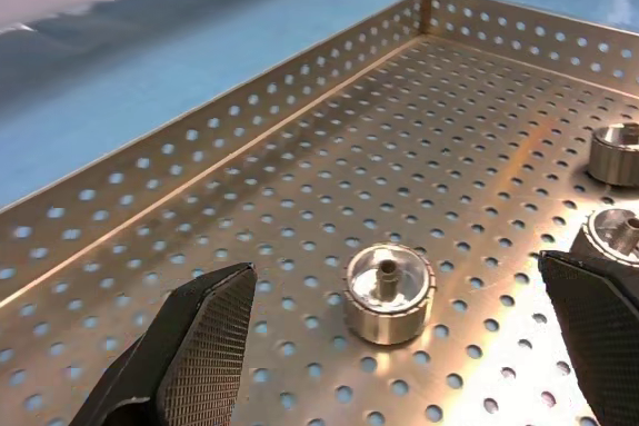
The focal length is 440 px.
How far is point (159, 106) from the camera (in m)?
0.32
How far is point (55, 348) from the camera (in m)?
0.19
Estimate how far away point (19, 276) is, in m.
0.21
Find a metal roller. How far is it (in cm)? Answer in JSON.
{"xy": [628, 151], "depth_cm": 24.4}
